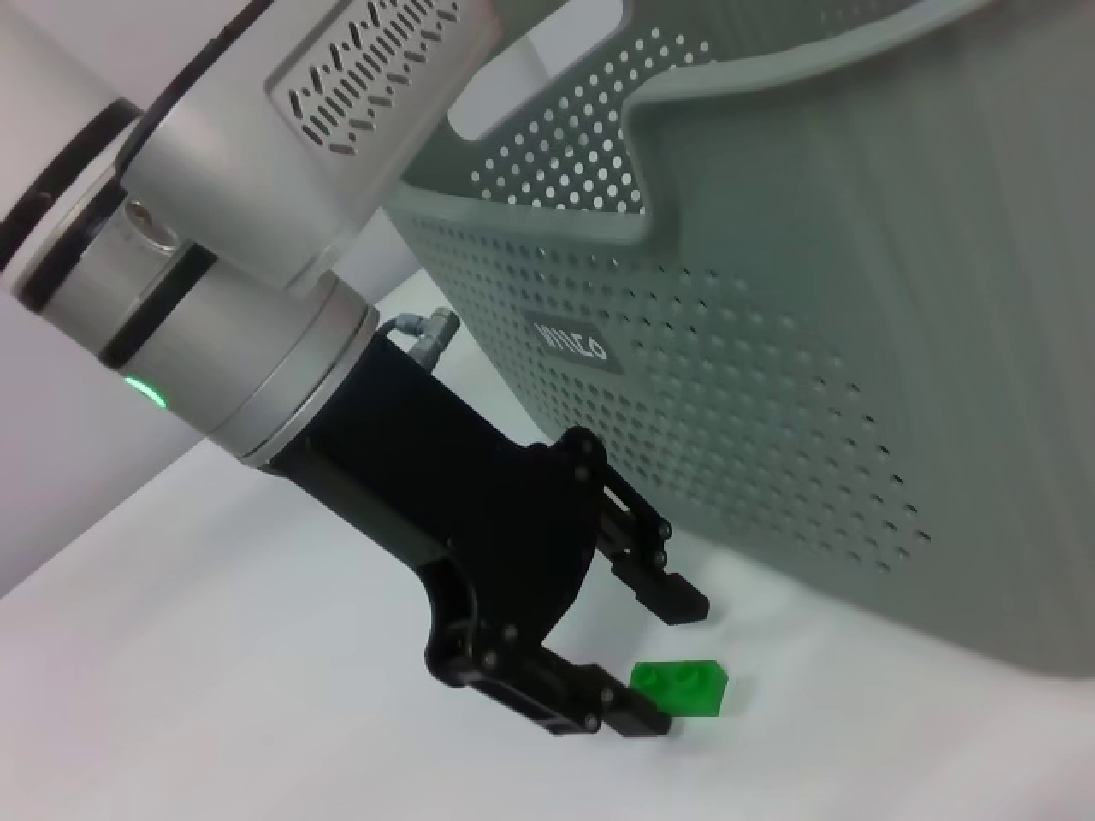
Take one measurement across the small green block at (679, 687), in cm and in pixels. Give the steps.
Physical size ≈ 1.7 cm
Edges: (679, 661), (679, 715)
Size in pixels = 715 − 661 = 54 px
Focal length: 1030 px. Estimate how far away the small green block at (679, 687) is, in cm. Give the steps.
Depth = focal length × physical size ÷ size in pixels = 1030 × 1.7 ÷ 54 = 32.4 cm
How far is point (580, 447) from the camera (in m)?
0.312
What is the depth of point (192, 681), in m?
0.513
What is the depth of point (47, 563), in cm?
72.9
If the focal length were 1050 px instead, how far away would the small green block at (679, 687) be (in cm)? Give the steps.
Depth = focal length × physical size ÷ size in pixels = 1050 × 1.7 ÷ 54 = 33.1 cm
